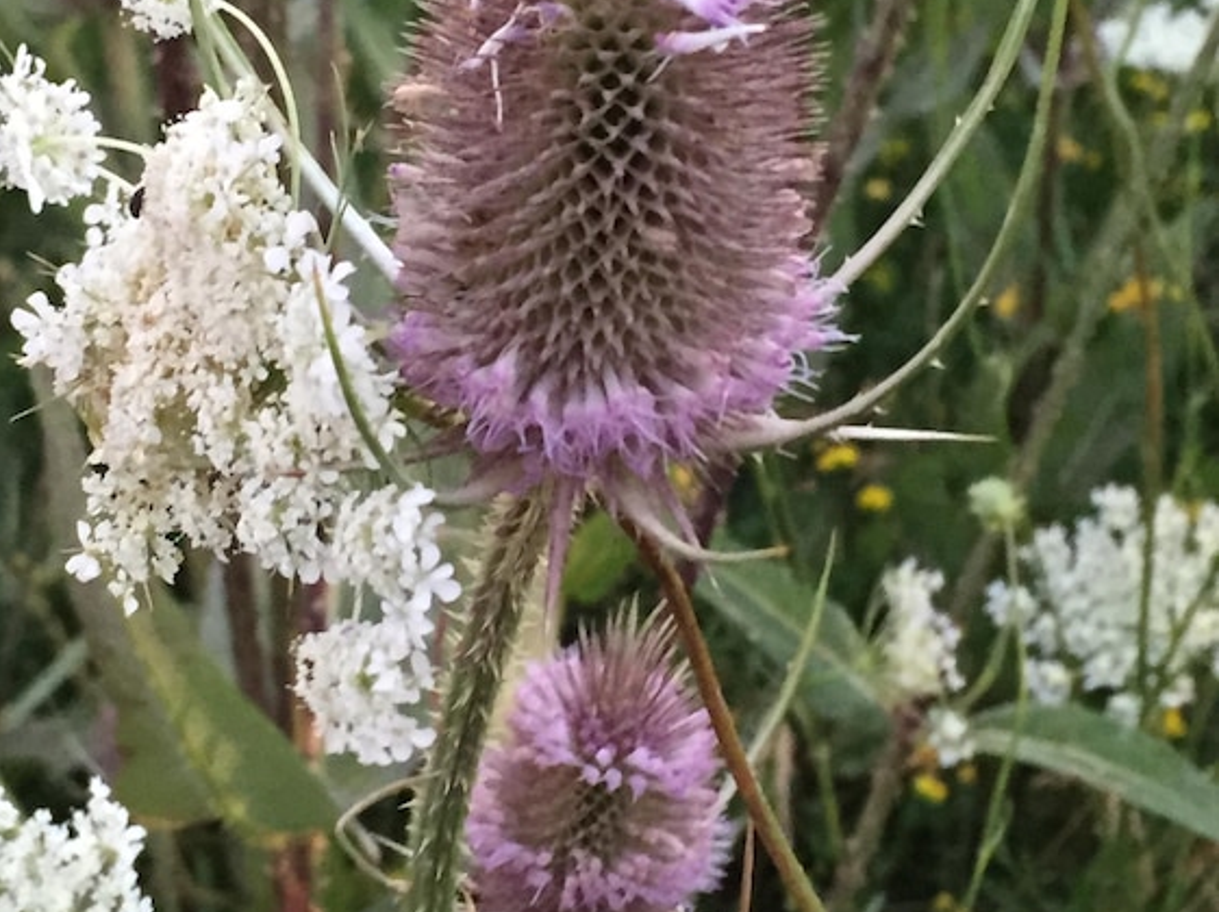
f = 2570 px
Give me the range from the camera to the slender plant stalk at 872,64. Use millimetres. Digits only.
385

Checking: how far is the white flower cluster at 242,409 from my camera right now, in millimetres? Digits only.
244

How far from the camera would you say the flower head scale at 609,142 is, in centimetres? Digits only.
26.1

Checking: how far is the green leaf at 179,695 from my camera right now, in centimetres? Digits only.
32.1

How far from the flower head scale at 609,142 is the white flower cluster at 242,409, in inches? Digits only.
1.9

